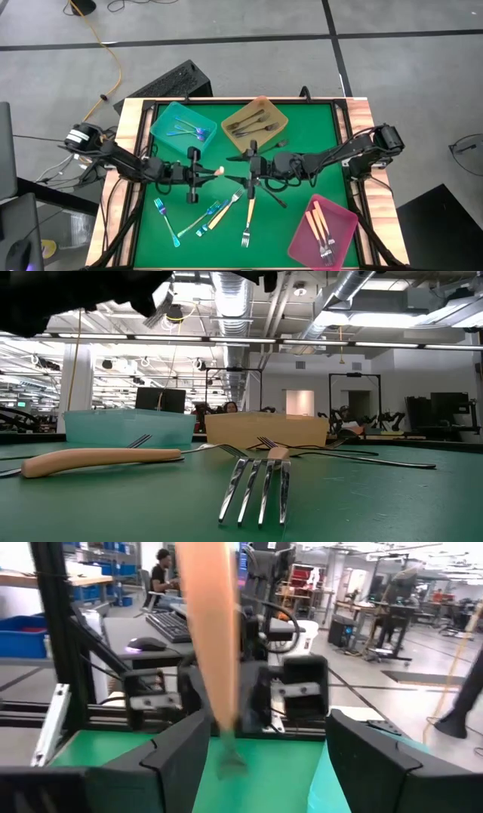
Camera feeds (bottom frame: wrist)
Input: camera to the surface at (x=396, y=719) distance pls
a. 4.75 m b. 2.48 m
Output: b
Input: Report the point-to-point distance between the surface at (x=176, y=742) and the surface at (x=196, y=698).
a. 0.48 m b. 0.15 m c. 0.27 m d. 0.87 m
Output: b
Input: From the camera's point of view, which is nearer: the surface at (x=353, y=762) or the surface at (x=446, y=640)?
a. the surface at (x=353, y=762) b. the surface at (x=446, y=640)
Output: a
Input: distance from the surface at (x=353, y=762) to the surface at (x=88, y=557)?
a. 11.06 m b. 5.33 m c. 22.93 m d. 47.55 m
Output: b
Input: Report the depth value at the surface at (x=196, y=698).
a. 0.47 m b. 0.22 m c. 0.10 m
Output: b
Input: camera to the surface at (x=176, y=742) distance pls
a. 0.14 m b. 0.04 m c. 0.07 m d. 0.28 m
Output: c
